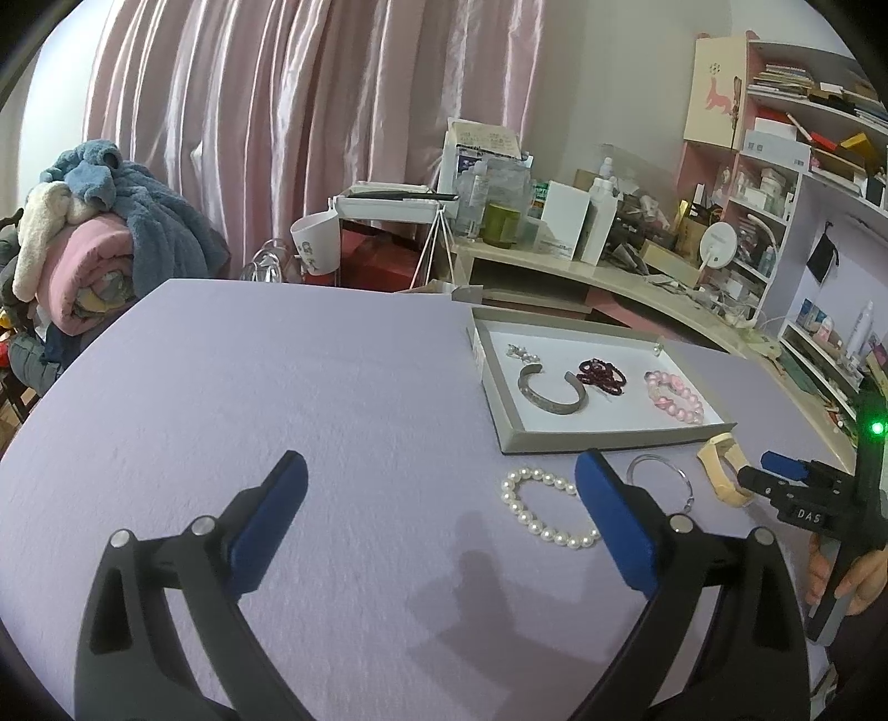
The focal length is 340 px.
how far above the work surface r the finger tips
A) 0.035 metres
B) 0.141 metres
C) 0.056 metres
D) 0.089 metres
D
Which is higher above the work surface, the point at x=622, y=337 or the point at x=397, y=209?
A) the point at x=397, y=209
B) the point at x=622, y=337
A
